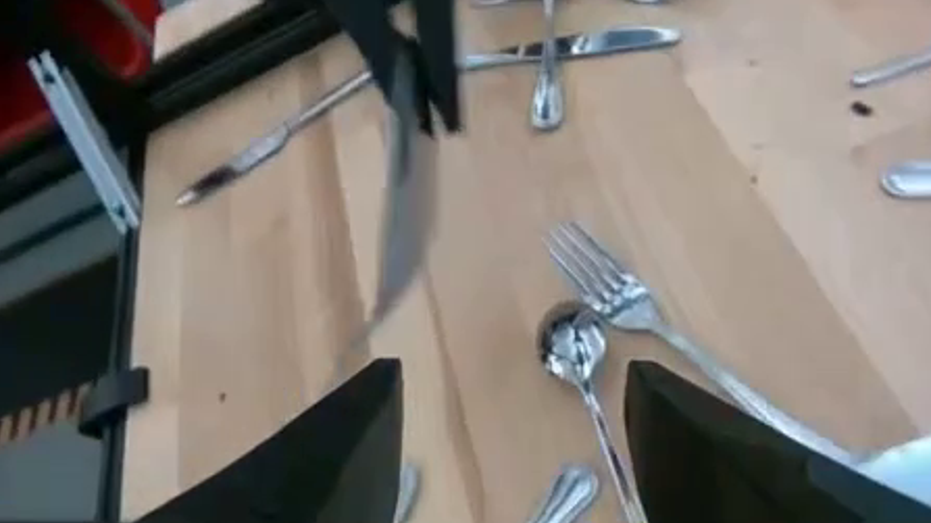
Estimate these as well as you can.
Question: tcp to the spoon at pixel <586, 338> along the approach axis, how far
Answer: Approx. 8.5 in.

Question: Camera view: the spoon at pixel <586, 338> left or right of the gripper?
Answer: Right!

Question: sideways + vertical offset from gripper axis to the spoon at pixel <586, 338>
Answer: Right: 2.3 in, down: 4.0 in.

